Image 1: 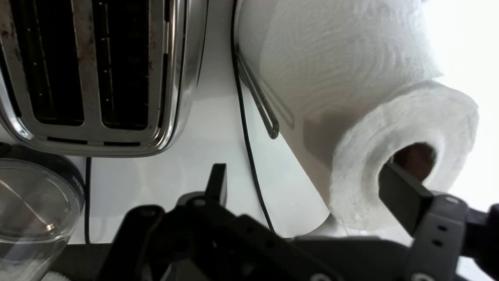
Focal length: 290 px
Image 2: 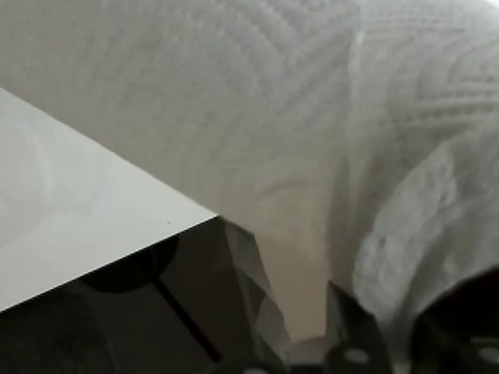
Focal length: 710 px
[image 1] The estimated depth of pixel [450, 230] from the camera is 0.091m.
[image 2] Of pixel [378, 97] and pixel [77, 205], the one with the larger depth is pixel [77, 205].
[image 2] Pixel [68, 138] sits 0.736m from the camera.
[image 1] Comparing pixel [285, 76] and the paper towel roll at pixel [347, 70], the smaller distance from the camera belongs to the paper towel roll at pixel [347, 70].
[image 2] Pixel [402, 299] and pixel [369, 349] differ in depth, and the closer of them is pixel [369, 349].
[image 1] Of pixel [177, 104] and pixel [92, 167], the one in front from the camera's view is pixel [177, 104].
